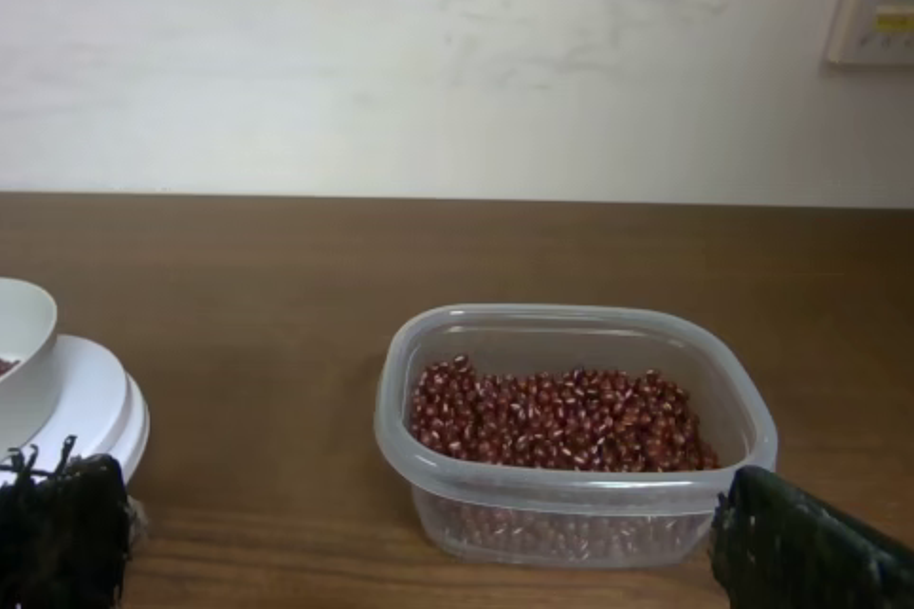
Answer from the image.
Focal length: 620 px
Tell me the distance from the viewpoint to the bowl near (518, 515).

24 centimeters

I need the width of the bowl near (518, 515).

16 centimeters

